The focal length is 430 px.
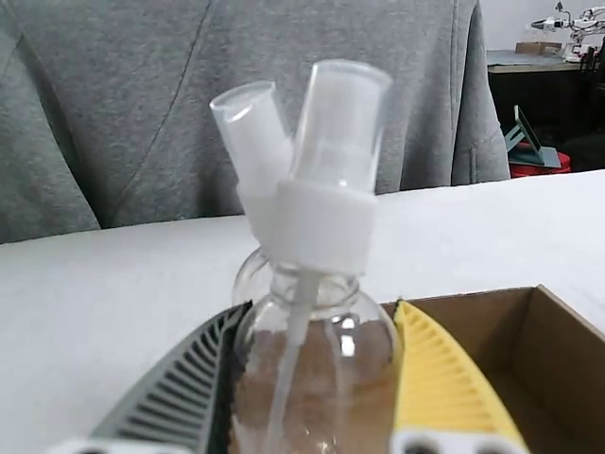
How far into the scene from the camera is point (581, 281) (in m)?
0.28

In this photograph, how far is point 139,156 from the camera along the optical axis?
15.46 inches

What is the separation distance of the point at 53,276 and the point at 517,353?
31.4 cm

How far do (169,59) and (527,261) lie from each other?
0.32m

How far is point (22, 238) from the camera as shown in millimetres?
404

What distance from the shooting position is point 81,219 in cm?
40.8

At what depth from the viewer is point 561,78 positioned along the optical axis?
153.9 centimetres

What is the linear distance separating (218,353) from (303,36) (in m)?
0.33

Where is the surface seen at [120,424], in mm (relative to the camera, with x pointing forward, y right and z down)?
(77, -34, 36)

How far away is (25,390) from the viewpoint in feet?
0.74

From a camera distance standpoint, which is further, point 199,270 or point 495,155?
point 495,155

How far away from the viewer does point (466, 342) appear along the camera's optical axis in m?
0.20

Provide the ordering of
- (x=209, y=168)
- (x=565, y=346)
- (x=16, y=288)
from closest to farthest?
1. (x=565, y=346)
2. (x=16, y=288)
3. (x=209, y=168)

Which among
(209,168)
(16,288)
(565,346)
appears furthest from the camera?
(209,168)

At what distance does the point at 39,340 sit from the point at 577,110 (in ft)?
6.03

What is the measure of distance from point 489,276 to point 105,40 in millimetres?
346

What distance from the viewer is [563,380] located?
0.18 metres

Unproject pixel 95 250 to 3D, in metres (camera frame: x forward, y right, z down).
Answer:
(0.352, -0.175, 0.020)

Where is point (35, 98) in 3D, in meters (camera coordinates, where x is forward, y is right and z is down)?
(0.362, -0.230, -0.107)

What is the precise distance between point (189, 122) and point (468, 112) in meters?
0.28

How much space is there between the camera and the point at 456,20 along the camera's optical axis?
15.46 inches

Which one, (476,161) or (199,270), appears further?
(476,161)

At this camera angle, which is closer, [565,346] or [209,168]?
[565,346]
